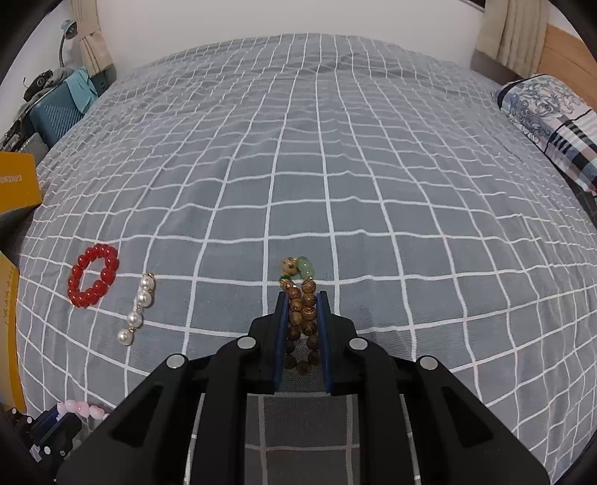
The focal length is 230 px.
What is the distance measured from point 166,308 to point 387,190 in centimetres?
20.8

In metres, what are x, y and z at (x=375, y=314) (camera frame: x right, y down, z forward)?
(0.044, 0.045, 0.136)

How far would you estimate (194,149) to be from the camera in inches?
10.16

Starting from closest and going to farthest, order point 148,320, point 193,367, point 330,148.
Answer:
1. point 193,367
2. point 148,320
3. point 330,148

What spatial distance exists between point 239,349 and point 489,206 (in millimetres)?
273

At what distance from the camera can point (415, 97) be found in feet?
1.35

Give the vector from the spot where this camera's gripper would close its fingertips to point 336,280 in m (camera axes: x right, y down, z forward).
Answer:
(0.019, -0.012, 0.020)

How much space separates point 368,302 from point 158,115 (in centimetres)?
53.7

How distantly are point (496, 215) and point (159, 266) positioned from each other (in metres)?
0.33

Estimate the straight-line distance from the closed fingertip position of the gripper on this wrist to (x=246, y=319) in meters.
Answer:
0.04

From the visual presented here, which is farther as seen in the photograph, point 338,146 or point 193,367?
point 338,146

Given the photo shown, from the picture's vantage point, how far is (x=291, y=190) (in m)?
0.20

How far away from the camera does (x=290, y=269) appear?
0.494 feet

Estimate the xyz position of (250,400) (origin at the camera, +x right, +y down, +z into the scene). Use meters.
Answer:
(-0.032, 0.090, 0.106)

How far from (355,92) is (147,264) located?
477mm

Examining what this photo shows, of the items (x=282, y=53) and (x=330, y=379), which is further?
(x=282, y=53)

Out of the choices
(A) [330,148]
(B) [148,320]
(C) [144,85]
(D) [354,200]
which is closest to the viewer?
(B) [148,320]

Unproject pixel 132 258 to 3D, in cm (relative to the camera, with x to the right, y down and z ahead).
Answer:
(-14.7, 1.3, 15.5)

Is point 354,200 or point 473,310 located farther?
point 354,200

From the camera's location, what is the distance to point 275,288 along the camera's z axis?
0.15 metres

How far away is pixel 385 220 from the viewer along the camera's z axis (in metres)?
0.18

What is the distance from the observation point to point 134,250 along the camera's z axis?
15.8 cm

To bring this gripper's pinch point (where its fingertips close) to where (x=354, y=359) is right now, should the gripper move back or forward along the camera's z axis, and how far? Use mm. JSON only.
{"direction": "back", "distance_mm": 58}

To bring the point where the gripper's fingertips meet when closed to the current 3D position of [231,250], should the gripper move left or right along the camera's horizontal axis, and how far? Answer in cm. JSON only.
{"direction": "left", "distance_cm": 5.6}

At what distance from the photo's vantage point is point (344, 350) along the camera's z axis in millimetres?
76

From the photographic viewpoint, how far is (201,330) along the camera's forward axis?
127 mm

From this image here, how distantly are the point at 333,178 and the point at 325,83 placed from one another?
38.0cm
